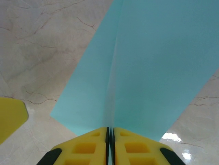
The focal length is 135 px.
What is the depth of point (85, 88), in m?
0.123
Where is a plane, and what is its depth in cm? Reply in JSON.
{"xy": [147, 68], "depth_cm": 11.1}
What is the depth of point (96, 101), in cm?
12.3
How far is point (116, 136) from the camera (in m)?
0.074
